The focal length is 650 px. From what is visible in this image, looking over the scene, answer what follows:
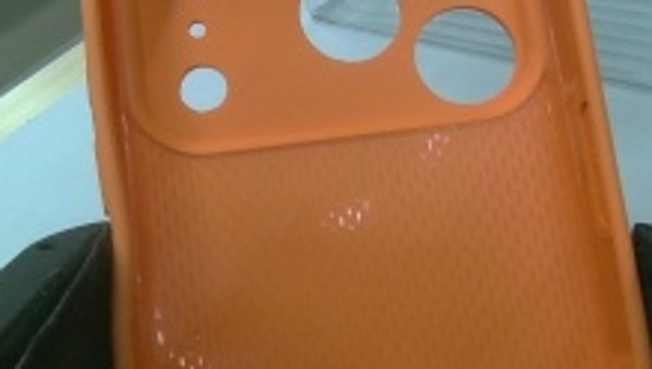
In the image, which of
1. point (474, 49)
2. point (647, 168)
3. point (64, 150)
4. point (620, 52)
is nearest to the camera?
point (647, 168)

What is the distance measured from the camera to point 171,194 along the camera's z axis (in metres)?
0.093

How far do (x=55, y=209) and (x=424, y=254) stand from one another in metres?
0.258

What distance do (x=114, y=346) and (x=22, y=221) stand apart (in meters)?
0.252

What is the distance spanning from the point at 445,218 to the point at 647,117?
0.188 m

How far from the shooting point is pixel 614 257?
8.6 cm

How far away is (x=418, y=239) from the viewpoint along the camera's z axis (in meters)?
0.093

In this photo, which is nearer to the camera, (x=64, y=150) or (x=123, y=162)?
(x=123, y=162)

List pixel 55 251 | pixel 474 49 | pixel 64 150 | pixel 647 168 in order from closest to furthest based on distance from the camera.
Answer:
pixel 55 251, pixel 647 168, pixel 474 49, pixel 64 150

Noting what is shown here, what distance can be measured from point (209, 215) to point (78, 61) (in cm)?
40.8

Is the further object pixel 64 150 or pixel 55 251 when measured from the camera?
pixel 64 150

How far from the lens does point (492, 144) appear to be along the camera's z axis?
0.314ft

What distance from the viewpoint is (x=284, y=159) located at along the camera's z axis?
0.095m

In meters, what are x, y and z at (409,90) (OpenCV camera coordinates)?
(0.012, -0.014, 0.098)

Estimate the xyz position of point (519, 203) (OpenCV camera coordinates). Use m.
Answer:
(0.028, 0.003, 0.093)

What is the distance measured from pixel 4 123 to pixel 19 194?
4.97 inches

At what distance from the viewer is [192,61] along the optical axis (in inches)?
3.84

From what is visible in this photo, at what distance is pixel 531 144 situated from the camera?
0.311 ft

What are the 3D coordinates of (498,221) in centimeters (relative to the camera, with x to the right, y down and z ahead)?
(2.5, 0.5, 9.3)

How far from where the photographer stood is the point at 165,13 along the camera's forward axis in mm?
98

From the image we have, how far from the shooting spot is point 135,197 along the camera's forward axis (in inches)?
3.62

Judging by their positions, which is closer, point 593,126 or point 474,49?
point 593,126
